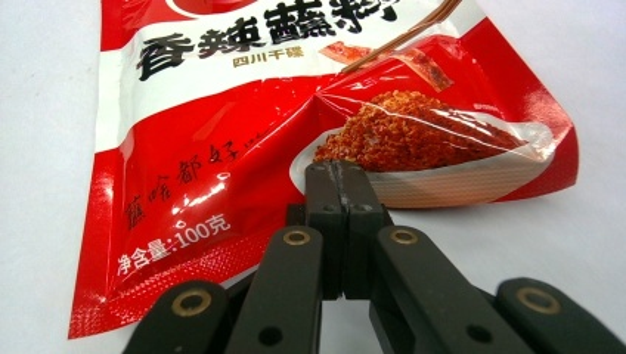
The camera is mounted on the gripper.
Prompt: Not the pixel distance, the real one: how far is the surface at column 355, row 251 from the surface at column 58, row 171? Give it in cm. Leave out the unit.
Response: 13.5

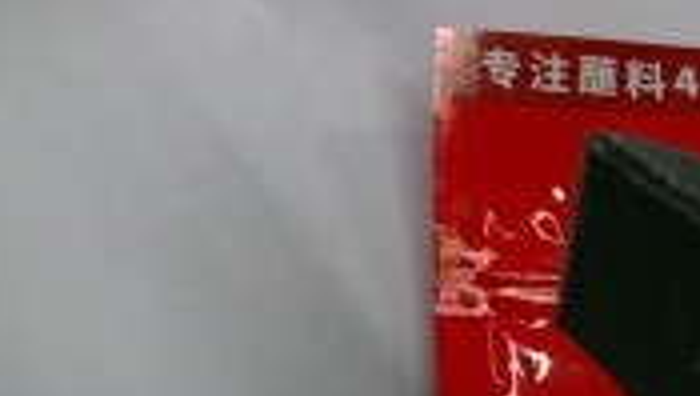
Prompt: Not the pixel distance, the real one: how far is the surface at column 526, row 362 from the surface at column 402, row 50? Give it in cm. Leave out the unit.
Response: 6.8

